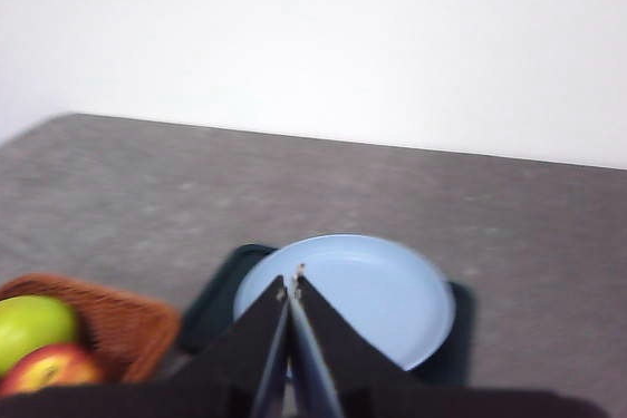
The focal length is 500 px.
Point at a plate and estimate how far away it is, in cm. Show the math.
Position in the image: (388, 292)
Endpoints: (260, 263), (452, 321)
Size in the image = √((452 − 260)² + (321 − 263)²) = 201 px
Real size ≈ 20.0 cm
Distance = focal length × real size ÷ size in the image = 500 × 20.0 ÷ 201 = 49.8 cm
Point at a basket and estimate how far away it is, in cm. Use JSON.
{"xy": [128, 329], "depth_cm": 46.0}
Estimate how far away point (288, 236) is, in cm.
62.1
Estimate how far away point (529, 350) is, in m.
0.448
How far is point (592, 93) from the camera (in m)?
0.660
